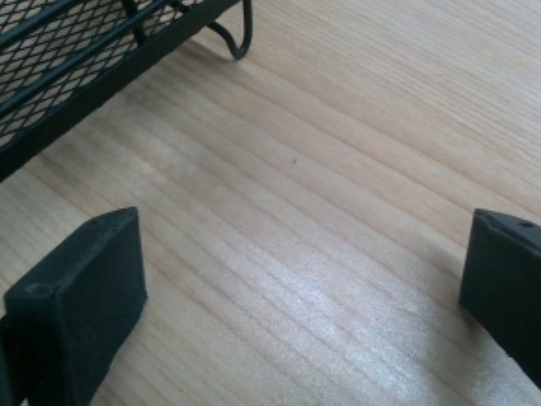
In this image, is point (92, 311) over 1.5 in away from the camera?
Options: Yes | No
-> Yes
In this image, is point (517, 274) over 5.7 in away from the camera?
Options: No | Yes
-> No
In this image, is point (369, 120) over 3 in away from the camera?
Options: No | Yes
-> Yes
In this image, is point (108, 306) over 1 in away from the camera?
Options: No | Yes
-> Yes
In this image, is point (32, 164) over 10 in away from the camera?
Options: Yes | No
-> No
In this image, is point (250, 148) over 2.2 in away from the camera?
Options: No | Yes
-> Yes
